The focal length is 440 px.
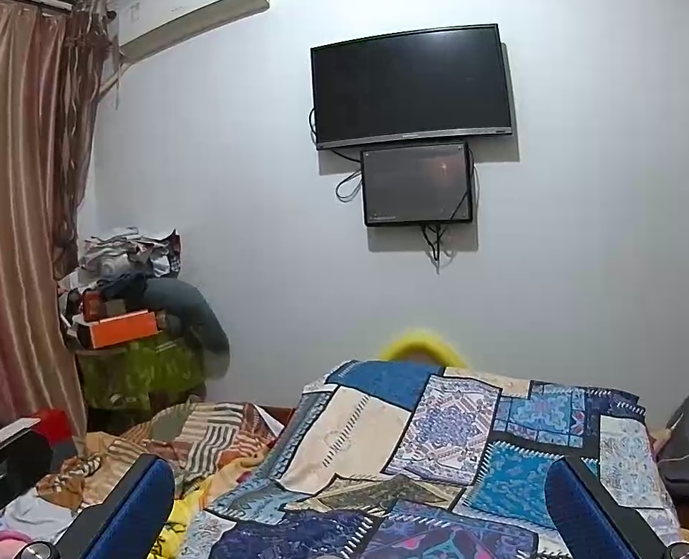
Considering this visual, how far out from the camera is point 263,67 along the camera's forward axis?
174.0 cm

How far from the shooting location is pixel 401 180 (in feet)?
5.038

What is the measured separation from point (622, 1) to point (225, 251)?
1982mm

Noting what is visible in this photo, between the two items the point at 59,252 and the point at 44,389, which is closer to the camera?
the point at 44,389

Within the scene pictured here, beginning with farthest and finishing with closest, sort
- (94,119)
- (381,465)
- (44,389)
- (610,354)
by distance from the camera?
(94,119) → (44,389) → (610,354) → (381,465)

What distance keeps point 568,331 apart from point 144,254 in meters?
1.705

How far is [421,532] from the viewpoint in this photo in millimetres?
461

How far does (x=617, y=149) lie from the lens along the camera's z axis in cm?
132.0

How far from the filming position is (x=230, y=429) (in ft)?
3.842

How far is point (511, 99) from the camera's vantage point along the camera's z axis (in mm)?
1427

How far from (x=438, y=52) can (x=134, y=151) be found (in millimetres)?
1520

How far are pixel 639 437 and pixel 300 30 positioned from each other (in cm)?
184.6

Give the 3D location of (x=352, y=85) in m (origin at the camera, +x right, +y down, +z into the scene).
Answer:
(0.026, -0.735, 1.556)

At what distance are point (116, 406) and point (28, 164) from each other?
3.960ft

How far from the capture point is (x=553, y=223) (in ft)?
4.720

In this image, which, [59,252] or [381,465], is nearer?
[381,465]

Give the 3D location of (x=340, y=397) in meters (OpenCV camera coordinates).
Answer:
(-0.009, 0.242, 0.888)

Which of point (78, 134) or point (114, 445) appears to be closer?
point (114, 445)

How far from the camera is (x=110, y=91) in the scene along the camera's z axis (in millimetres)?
2053

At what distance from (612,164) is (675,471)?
1087 mm

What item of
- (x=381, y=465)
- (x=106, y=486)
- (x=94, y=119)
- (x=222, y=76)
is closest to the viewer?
(x=381, y=465)

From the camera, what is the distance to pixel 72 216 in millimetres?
1973

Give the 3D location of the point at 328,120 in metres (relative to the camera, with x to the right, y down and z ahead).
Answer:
(-0.064, -0.606, 1.606)
